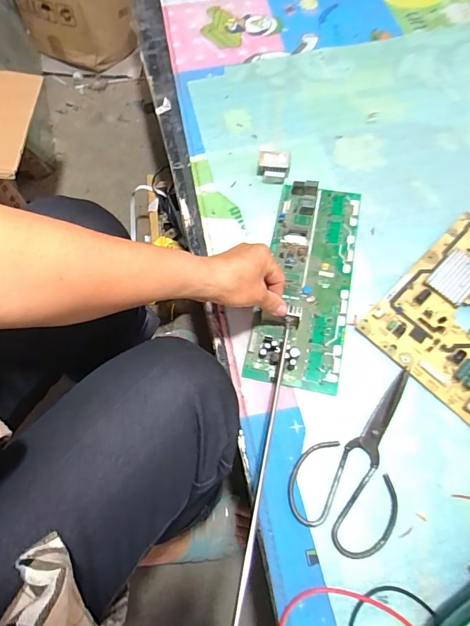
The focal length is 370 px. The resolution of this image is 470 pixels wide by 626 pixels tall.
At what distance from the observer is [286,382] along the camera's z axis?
437mm

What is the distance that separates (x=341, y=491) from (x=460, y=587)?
0.435 feet

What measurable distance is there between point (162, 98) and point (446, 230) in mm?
518

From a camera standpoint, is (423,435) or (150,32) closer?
(423,435)

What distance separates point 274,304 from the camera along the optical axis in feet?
1.39

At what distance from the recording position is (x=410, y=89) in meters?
0.63

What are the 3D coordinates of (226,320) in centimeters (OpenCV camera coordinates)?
(-1.1, 1.0, 47.6)

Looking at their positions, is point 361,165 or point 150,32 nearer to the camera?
point 361,165

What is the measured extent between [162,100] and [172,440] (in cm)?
60.5

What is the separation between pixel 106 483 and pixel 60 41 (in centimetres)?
123.2

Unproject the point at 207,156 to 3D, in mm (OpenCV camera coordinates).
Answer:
(-44, -248, 592)

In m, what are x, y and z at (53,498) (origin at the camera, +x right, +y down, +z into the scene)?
(-0.132, 0.134, 0.271)

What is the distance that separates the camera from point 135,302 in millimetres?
337

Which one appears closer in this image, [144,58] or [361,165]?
[361,165]

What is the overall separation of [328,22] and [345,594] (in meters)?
0.91

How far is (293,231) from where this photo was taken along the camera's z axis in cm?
52.1

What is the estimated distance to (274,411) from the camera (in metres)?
0.43

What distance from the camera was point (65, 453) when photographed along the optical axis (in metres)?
0.28

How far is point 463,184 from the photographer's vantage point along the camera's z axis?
0.55 m

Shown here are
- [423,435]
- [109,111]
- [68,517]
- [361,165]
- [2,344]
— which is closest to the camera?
[68,517]

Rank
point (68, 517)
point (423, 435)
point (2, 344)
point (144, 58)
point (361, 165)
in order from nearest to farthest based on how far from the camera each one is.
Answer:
point (68, 517) < point (2, 344) < point (423, 435) < point (361, 165) < point (144, 58)

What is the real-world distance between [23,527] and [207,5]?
35.93 inches

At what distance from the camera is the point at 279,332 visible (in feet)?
1.51
